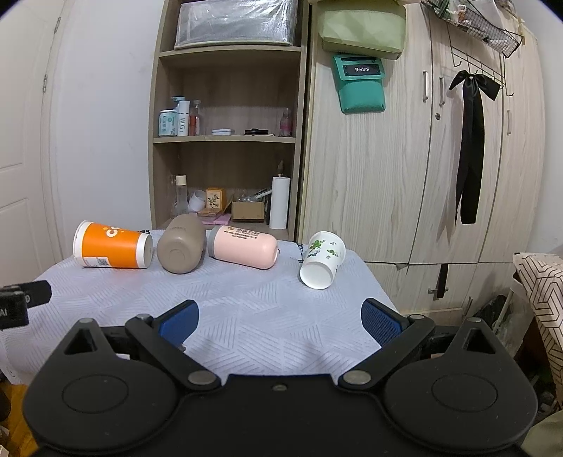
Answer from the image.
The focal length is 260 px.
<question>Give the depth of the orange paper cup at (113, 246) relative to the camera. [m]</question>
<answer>0.378 m</answer>
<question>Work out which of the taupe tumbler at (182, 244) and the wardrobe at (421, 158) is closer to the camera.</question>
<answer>The taupe tumbler</answer>
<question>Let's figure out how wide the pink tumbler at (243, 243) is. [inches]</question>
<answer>2.4 in</answer>
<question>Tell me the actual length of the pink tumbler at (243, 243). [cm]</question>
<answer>12.8 cm</answer>
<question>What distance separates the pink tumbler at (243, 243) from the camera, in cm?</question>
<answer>43.9 cm</answer>
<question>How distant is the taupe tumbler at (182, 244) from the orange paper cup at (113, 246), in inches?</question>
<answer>5.0 in</answer>
